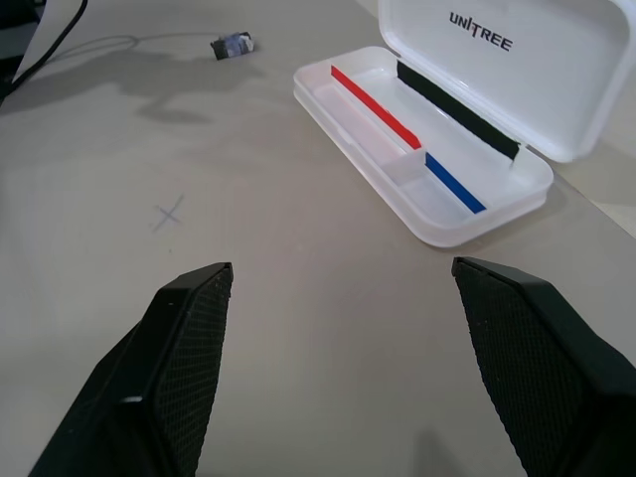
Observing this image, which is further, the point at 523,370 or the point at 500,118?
the point at 500,118

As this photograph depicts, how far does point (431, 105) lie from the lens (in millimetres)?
312

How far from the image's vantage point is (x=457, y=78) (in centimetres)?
28.9

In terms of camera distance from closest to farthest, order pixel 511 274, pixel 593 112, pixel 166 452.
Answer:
pixel 166 452
pixel 511 274
pixel 593 112

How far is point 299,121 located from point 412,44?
0.378 ft

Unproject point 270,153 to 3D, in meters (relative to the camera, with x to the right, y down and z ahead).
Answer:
(-0.030, -0.062, 0.289)

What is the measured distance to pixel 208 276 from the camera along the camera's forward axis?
8.8cm

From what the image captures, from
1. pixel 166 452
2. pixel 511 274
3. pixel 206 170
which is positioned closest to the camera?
pixel 166 452

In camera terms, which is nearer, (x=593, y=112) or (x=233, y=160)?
(x=593, y=112)

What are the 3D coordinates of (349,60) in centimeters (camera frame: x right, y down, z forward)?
(3.2, -15.5, 34.0)

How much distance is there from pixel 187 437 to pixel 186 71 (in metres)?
0.376

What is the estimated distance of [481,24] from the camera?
0.246 meters

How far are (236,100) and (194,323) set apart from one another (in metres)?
0.298

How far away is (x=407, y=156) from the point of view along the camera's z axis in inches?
10.15

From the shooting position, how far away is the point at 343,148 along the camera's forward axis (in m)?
0.281

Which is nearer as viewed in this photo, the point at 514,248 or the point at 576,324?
the point at 576,324

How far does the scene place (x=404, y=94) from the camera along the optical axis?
325 mm

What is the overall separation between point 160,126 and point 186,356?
299 mm

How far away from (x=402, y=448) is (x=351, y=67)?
302mm

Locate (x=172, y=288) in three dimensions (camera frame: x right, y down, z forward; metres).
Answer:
(-0.028, 0.010, 0.077)

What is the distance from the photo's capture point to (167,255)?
0.792ft

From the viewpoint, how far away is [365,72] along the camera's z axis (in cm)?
34.8

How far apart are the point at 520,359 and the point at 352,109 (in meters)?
0.276
